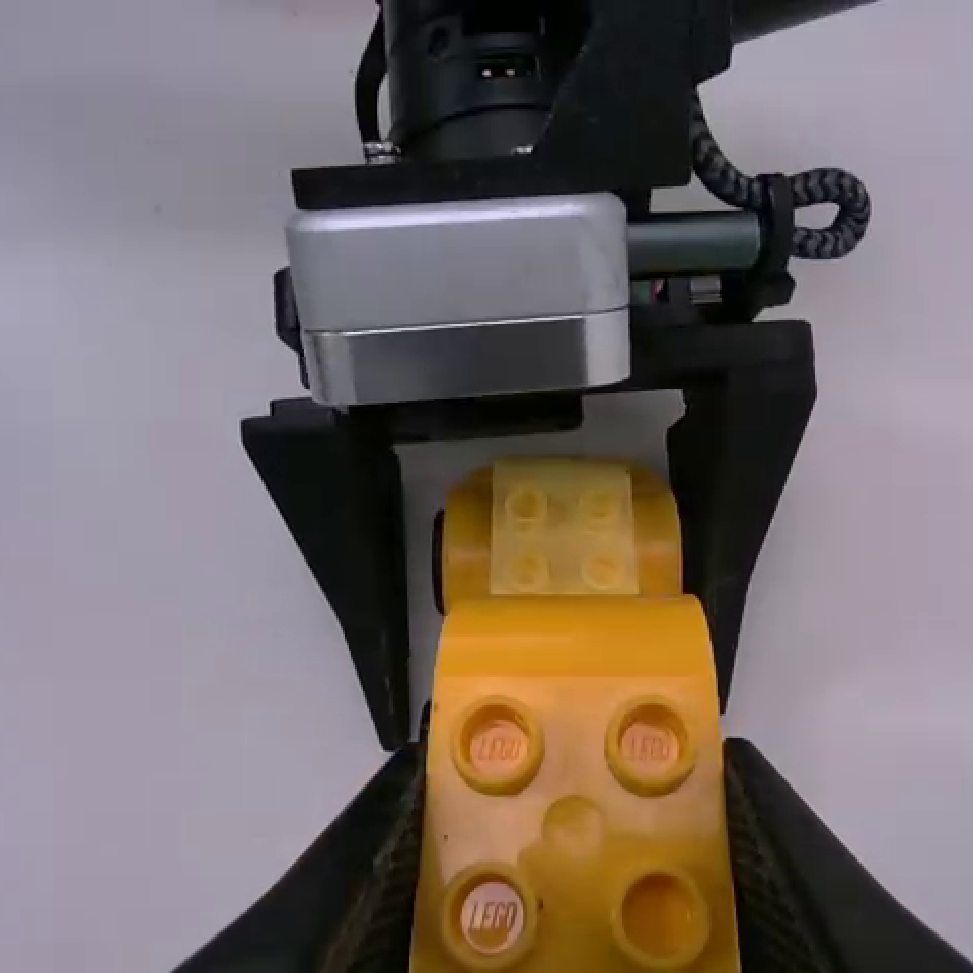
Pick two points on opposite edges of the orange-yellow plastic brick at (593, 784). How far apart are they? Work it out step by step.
Physical span ≈ 3.1 cm
Endpoints: (428, 784), (720, 784)
Span in pixels = 720 - 428 = 292 px
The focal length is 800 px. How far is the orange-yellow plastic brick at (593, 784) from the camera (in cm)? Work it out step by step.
Depth = focal length × physical span / span in pixels = 800 × 3.1 / 292 = 8.5 cm
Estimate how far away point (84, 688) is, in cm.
19.4
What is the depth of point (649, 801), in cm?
8.3
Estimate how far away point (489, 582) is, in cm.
14.8
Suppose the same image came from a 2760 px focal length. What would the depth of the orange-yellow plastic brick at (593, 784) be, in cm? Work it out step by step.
Depth = focal length × physical span / span in pixels = 2760 × 3.1 / 292 = 29.3 cm
